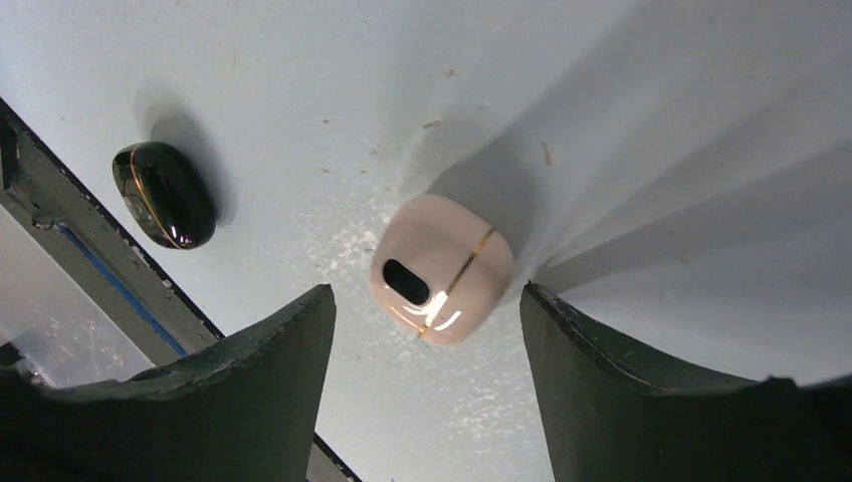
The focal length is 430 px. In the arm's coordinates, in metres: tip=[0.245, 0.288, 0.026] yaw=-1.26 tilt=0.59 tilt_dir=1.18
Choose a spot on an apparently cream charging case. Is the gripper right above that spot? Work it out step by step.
Apparently cream charging case: at (442, 266)
Going straight down, the gripper lands at: (427, 292)
Error right in the image ≈ 0.009 m
Error up in the image ≈ 0.018 m
Image right, in the arm's axes = (cos(yaw), sin(yaw)) = (cos(-1.26), sin(-1.26)) = (0.306, -0.952)
Image up, in the arm's axes = (-sin(yaw), cos(yaw)) = (0.952, 0.306)
Move = error right · image right + error up · image up = 0.009 · (0.306, -0.952) + 0.018 · (0.952, 0.306) = (0.020, -0.003) m
New position = tip + move = (0.245, 0.288) + (0.020, -0.003) = (0.265, 0.285) m
Length of the move = √(0.020² + (-0.003)²) = 0.02022 m
Lined up (within 0.02 m)? 0.02022 ≥ 0.02, so no
